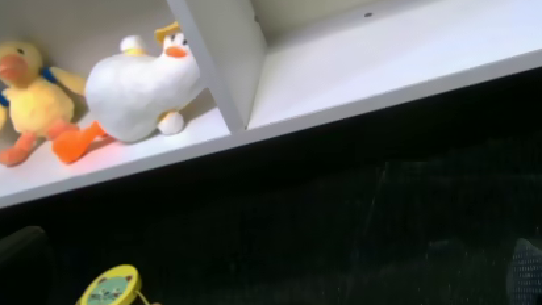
Considering the yellow plush duck at column 41, row 105 and the white plush duck at column 144, row 86, the one nearest the gripper tips turns out to be the white plush duck.
Seen from the wrist camera, the rattle is offset from the fingertips by 4.7 in to the left.
As shown by the wrist cam, the gripper reaches the rattle in aim by moving down.
